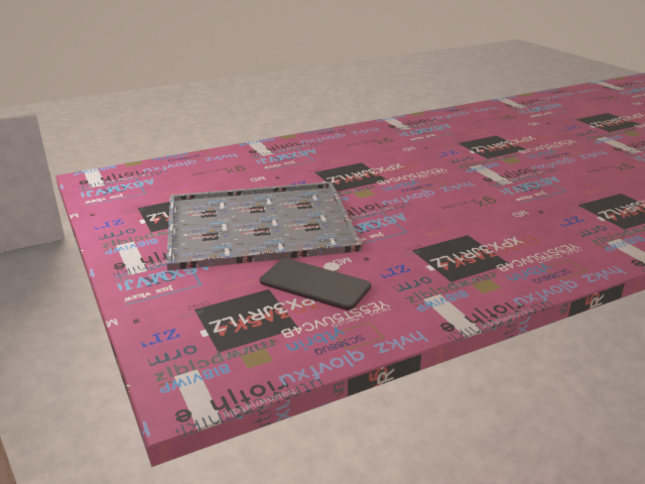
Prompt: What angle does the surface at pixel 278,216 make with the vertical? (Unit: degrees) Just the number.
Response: 90

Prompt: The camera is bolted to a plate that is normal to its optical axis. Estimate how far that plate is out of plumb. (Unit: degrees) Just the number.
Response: 29

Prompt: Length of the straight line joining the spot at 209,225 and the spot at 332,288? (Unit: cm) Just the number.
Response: 27.8

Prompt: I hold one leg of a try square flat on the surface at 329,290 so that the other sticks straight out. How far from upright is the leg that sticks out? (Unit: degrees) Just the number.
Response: 0

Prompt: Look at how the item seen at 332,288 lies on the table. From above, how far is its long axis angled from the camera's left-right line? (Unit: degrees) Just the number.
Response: 29

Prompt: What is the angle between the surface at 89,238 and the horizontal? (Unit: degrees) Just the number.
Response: 0

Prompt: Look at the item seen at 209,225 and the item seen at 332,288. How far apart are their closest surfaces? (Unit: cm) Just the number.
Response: 1.0

